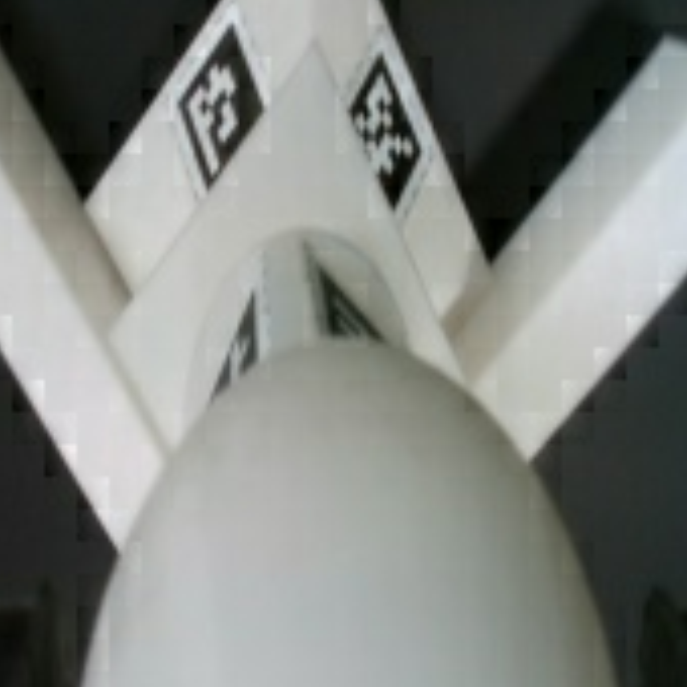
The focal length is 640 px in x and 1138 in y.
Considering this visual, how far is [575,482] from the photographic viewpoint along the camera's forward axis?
22.3 centimetres

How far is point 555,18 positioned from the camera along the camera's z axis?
7.50 inches

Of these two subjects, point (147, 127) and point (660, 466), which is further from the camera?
point (660, 466)

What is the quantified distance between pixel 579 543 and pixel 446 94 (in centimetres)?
10.2

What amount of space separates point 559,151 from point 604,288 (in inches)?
1.34

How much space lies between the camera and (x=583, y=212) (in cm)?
18.4

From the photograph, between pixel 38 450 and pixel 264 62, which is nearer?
pixel 264 62

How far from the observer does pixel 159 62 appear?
18.2 centimetres

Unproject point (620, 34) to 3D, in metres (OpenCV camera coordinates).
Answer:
(0.082, -0.052, 0.193)

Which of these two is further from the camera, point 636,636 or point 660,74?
point 636,636

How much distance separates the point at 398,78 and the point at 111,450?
100 mm

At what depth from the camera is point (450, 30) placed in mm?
188

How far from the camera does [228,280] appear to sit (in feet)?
0.415

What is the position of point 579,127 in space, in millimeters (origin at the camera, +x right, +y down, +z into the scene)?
(72, -37, 198)

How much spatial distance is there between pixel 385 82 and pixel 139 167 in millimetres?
74

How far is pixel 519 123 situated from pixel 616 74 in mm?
29

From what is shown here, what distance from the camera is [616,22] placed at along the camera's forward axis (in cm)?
19.2

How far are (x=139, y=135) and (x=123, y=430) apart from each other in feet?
0.160

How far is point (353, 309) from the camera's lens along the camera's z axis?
117 mm

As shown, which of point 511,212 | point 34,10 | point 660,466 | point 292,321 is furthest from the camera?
point 660,466

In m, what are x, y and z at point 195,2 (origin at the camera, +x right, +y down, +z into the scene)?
(-0.042, -0.055, 0.180)

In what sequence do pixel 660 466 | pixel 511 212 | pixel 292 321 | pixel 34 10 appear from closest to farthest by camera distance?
pixel 292 321
pixel 34 10
pixel 511 212
pixel 660 466

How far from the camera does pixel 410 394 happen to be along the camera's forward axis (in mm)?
73
